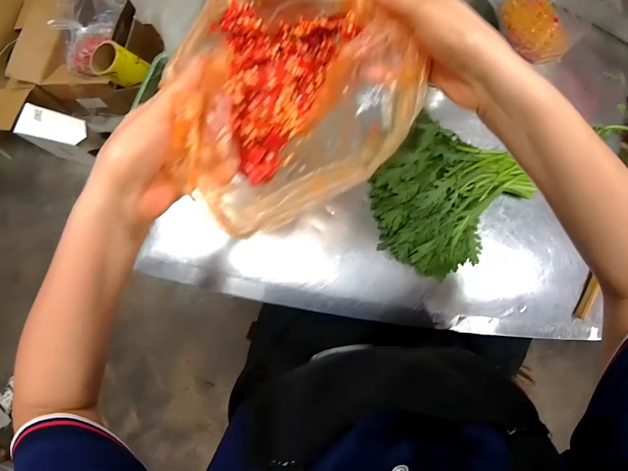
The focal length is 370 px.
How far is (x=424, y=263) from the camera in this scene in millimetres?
409

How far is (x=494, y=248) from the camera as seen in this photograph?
0.55m

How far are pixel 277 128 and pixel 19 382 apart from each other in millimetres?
277

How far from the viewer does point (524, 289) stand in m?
0.47

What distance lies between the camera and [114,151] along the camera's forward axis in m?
0.20

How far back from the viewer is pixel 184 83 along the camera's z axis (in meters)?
0.22

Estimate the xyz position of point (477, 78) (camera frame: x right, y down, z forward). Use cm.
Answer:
(10.1, -9.1, 19.4)

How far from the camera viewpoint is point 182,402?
1.07 meters

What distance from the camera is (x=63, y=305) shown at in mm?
202

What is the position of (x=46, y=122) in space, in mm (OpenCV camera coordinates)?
(-815, -335, 878)

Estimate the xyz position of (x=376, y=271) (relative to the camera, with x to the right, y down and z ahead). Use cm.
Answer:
(7.5, 4.3, 43.7)

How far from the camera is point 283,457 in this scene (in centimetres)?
20.4

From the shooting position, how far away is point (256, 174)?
25.8 centimetres

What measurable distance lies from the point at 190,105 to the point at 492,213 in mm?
402
